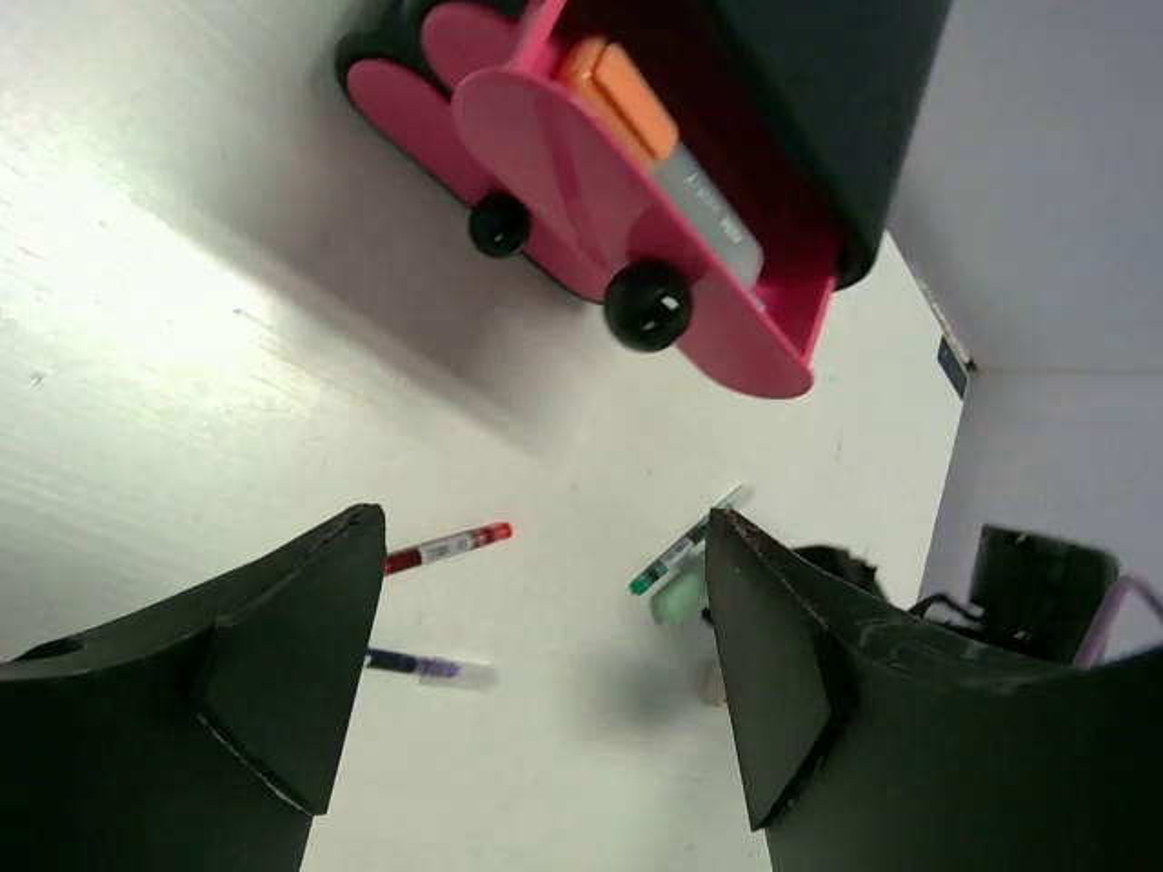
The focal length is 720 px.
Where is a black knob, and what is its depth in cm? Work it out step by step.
Location: (647, 295)
Edges: (617, 274), (679, 336)
Size in pixels = sqrt((679 - 617)^2 + (336 - 274)^2) = 88 px
True size: about 2.9 cm
Depth = focal length * true size / size in pixels = 720 * 2.9 / 88 = 23.7 cm
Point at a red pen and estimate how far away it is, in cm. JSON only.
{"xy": [469, 540], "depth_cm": 37.8}
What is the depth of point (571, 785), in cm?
45.0
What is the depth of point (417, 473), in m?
0.359
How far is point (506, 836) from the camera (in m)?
0.416
